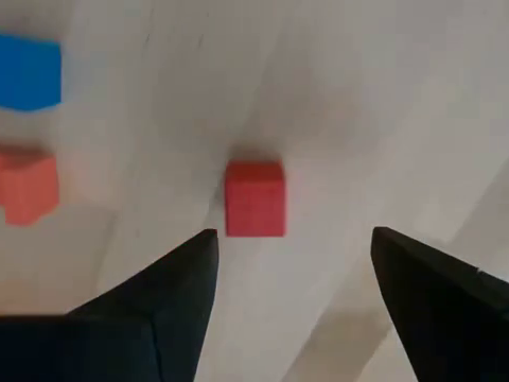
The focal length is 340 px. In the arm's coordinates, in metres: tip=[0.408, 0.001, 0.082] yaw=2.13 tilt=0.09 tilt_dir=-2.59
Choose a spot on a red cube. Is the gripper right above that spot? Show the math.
Red cube: at (255, 198)
Going straight down, the gripper lands at: (282, 198)
Offset right in the image ≈ -0.013 m
Offset up in the image ≈ 0.000 m
Image right, in the arm's axes = (cos(yaw), sin(yaw)) = (cos(2.13), sin(2.13)) = (-0.531, 0.848)
Image up, in the arm's axes = (-sin(yaw), cos(yaw)) = (-0.848, -0.531)
Move = offset right * image right + offset up * image up = -0.013 * (-0.531, 0.848) + 0.000 * (-0.848, -0.531) = (0.007, -0.011) m
Target = tip + move = (0.408, 0.001) + (0.007, -0.011) = (0.415, -0.010) m
Length of the move = sqrt(0.007^2 + (-0.011)^2) = 0.013 m
Lined up (within 0.02 m)? 0.013 < 0.02, so yes
